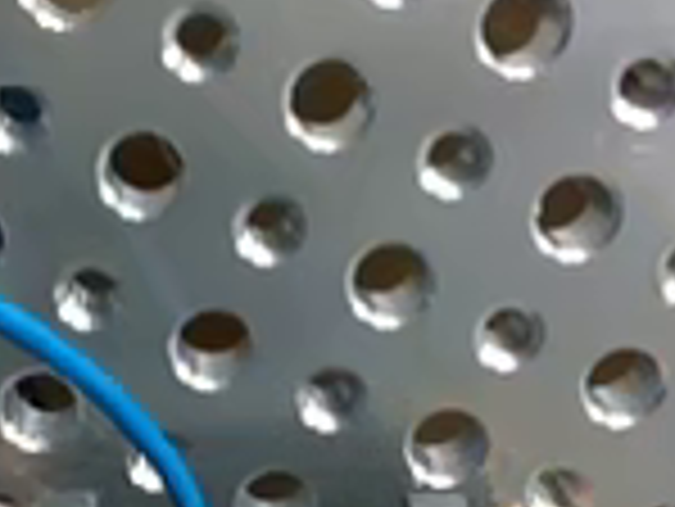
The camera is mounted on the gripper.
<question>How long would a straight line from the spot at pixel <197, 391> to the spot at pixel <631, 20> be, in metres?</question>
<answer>0.058</answer>
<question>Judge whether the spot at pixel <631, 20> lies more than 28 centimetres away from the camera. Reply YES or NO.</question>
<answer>NO.</answer>
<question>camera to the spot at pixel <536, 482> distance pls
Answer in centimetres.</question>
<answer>15.6</answer>
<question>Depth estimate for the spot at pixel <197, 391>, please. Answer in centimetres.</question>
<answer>14.5</answer>
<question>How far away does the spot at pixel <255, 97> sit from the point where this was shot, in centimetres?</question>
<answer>13.8</answer>
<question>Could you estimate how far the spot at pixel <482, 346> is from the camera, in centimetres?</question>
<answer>14.8</answer>
